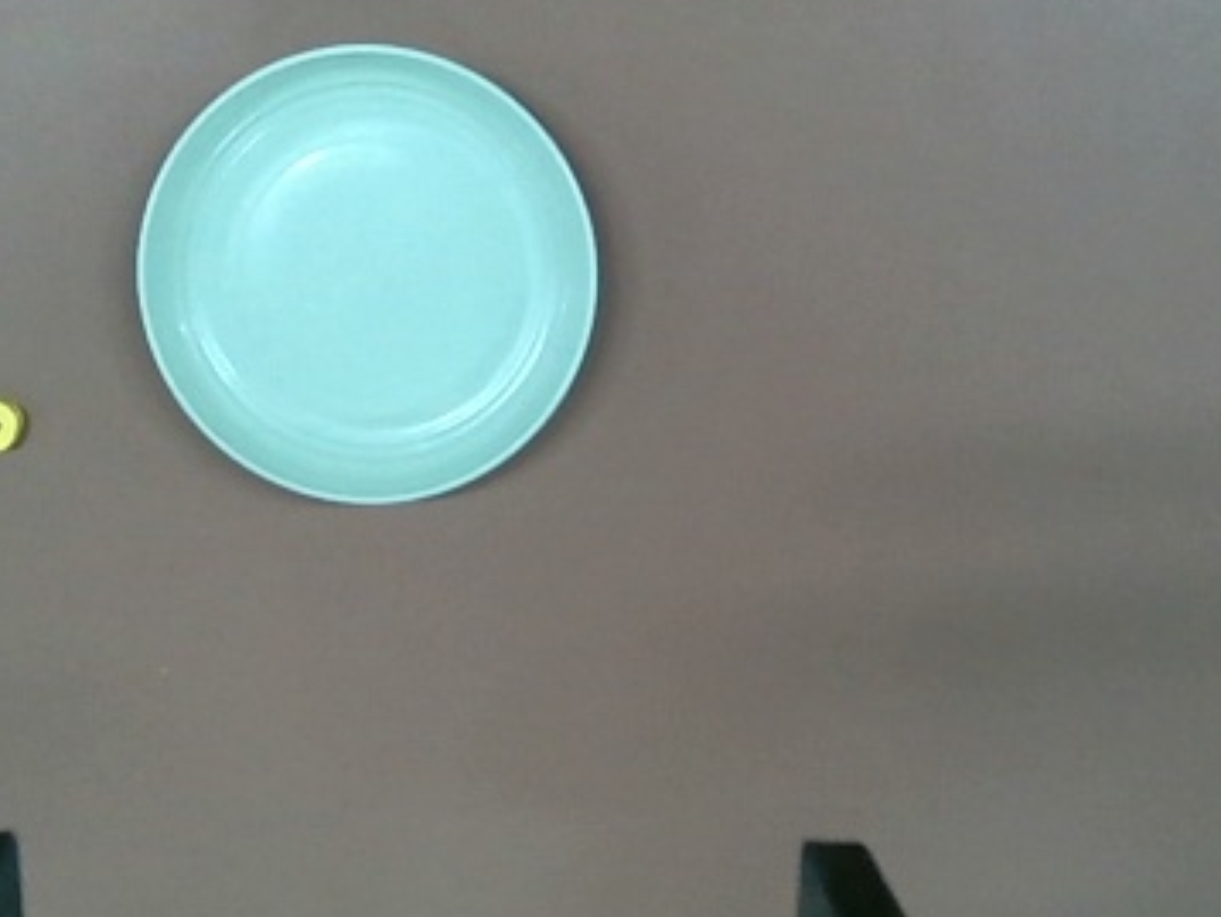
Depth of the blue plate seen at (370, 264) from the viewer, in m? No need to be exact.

0.59 metres

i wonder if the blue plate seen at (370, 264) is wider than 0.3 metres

no

